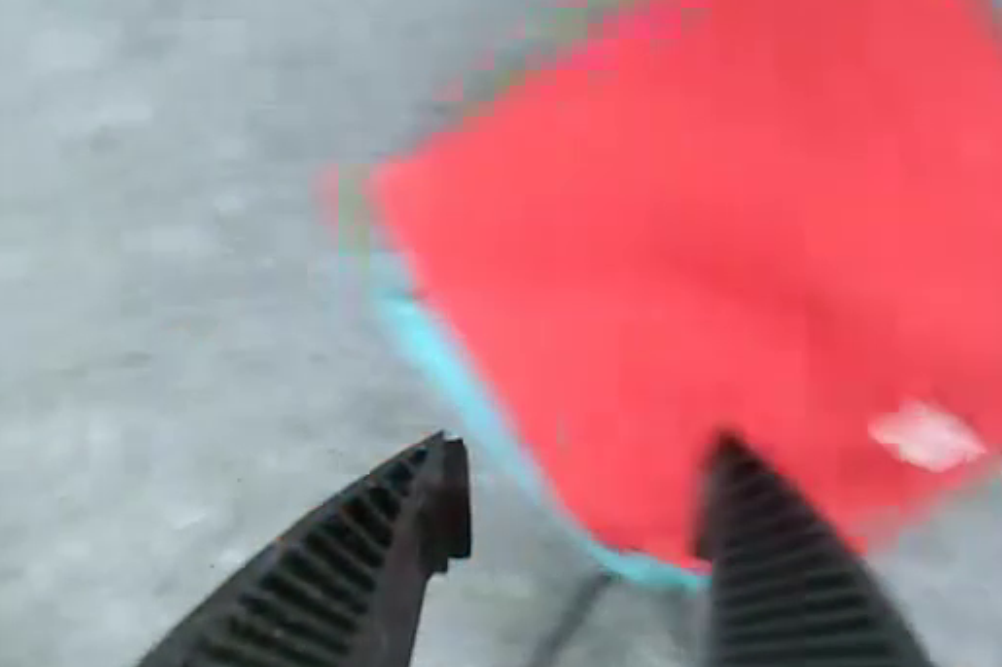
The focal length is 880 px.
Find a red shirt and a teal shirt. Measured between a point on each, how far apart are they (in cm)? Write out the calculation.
Red shirt: at (761, 253), depth ≈ 26.3 cm
Teal shirt: at (469, 391), depth ≈ 28.0 cm
Difference in the image plane ≈ 9.7 cm
Depth difference = 28.0 - 26.3 = 1.7 cm
Total distance = sqrt(difference in the image plane^2 + depth difference^2) = sqrt(9.7^2 + 1.7^2) = 9.8 cm
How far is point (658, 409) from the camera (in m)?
0.274
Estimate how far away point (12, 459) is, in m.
0.294
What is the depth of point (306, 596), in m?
0.099
